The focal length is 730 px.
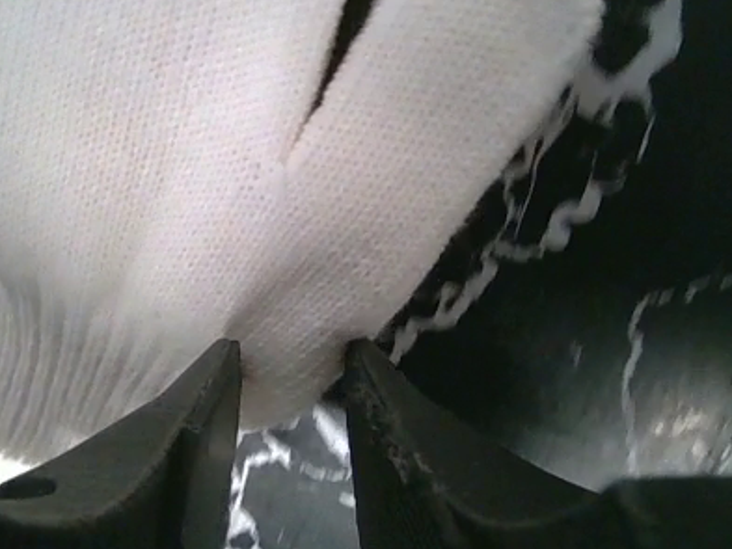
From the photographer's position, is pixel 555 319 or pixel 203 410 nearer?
pixel 203 410

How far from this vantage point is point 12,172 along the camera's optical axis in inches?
5.65

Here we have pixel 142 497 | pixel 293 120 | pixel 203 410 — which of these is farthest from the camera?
pixel 293 120

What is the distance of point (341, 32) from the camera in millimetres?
125

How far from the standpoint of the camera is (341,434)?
16.2 cm

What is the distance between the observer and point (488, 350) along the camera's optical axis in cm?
14.7

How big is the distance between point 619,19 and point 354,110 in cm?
4.6

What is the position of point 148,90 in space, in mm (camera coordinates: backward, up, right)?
(-134, 35, -41)

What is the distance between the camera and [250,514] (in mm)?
175

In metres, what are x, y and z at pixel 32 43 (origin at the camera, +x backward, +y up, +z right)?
(-0.135, 0.045, -0.065)

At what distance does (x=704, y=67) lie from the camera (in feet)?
0.400

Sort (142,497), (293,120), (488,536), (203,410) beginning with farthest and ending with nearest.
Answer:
(293,120) > (203,410) > (142,497) > (488,536)

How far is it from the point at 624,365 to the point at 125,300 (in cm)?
9.9

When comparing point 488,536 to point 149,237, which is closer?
point 488,536

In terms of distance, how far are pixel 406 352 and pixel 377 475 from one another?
5.6 cm

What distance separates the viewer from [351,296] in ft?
0.453

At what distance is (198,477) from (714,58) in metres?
0.102

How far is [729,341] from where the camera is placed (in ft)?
0.441

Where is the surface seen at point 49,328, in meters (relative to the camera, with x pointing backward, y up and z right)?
(-0.155, -0.012, -0.069)

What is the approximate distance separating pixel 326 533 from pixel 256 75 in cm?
10.5

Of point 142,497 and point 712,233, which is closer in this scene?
point 142,497

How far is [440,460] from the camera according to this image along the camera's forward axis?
8.5 centimetres
